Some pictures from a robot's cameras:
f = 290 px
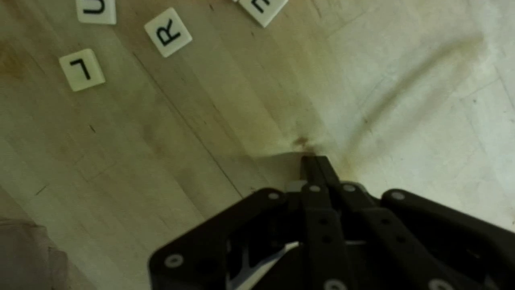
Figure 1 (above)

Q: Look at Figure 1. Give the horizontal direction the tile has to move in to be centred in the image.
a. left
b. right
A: b
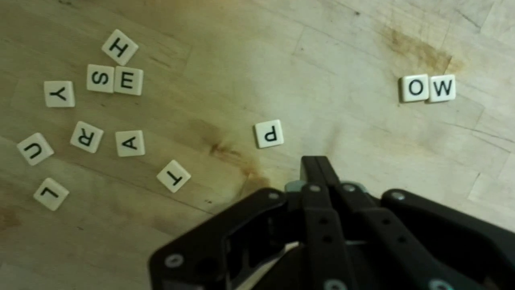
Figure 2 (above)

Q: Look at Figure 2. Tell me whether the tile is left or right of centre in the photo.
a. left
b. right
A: a
